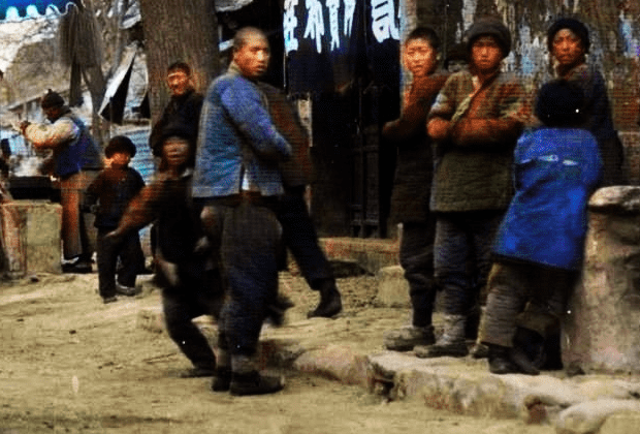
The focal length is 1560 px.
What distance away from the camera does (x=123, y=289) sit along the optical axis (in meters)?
13.1

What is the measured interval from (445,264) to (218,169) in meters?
1.34

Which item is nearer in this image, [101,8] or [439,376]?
[439,376]

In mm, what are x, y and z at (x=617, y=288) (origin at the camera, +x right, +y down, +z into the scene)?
(1398, 335, 7581)

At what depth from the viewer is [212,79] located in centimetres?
1286

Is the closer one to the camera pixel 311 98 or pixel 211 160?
pixel 211 160

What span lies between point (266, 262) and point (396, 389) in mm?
884

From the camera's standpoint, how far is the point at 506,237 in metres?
7.58

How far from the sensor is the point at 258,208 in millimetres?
7753

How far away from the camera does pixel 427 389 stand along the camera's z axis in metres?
7.54

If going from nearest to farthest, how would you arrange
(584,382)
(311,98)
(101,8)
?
(584,382) → (311,98) → (101,8)

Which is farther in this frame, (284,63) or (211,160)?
(284,63)

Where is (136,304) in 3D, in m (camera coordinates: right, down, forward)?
(-1.43, 0.68, 12.15)

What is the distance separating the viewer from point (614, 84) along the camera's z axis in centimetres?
1110

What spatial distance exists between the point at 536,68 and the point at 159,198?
4823 mm

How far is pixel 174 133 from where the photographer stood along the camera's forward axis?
858 cm

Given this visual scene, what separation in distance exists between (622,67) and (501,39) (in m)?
3.17

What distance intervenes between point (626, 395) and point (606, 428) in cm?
62

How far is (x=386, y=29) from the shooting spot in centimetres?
1425

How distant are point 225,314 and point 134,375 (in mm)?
1303

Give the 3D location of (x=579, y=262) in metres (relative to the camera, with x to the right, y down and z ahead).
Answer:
(1.23, 0.22, 7.63)

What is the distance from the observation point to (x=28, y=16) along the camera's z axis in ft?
46.9

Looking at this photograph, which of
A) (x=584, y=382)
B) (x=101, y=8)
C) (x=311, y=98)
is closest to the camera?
(x=584, y=382)
